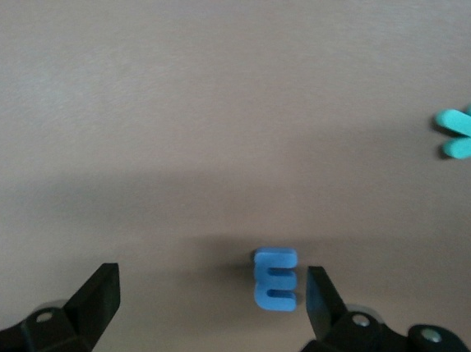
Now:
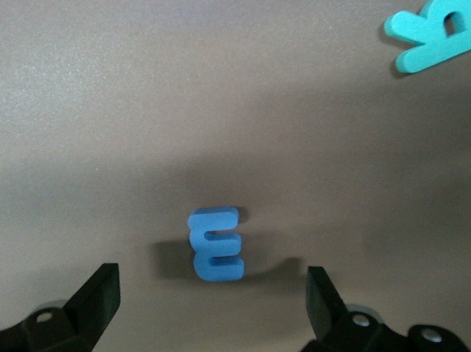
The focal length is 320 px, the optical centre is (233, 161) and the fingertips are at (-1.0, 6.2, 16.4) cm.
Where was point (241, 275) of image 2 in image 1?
[293, 307]
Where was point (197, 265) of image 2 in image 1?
[257, 294]
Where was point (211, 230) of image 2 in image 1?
[273, 267]
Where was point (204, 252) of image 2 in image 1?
[264, 284]
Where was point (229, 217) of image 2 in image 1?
[290, 257]
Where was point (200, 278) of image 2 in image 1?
[258, 306]
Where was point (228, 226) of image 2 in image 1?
[288, 265]
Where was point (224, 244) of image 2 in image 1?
[282, 280]
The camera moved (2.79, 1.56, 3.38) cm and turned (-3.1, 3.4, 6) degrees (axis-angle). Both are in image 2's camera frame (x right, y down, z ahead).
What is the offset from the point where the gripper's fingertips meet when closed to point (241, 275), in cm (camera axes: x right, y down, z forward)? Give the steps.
Match in image 1: (293, 307)
Lens distortion: small
Corrected for the turn = (293, 307) rotated by (3.1, -3.4, -6) degrees = (286, 279)
Disparity in x = 286 − 241 = 45 px
Pixels from centre = 286 − 233 = 53 px
Depth = (focal length × move right − pixels from centre × move ahead) / disparity = (320 × 2.79 − 53 × 3.38) / 45 = (892.8 − 179.14) / 45 = 713.66 / 45 = 15.9 cm
Right of the camera = (x − centre x) × depth / focal length = (241 − 233) × 15.9 / 320 = 0.4 cm
Down from the camera = (y − centre y) × depth / focal length = (275 − 161) × 15.9 / 320 = 5.7 cm
Offset = (right, down, depth) − fingertips = (0.4, 5.7, 15.9) − (-1.0, 6.2, 16.4) = (1.4, -0.5, -0.5) cm
Between the fingers? yes
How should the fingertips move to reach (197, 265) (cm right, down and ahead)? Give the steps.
Match in image 1: (257, 294)
Lens distortion: small
Corrected for the turn = (257, 294) rotated by (3.1, -3.4, -6) degrees = (250, 272)
Disparity in x = 250 − 197 = 53 px
Pixels from centre = 250 − 233 = 17 px
Depth = (focal length × move right − pixels from centre × move ahead) / disparity = (320 × 2.79 − 17 × 3.38) / 53 = (892.8 − 57.46) / 53 = 835.34 / 53 = 15.8 cm
Right of the camera = (x − centre x) × depth / focal length = (197 − 233) × 15.8 / 320 = -1.8 cm
Down from the camera = (y − centre y) × depth / focal length = (265 − 161) × 15.8 / 320 = 5.1 cm
Offset = (right, down, depth) − fingertips = (-1.8, 5.1, 15.8) − (-1.0, 6.2, 16.4) = (-0.8, -1.1, -0.6) cm
Between the fingers? maybe
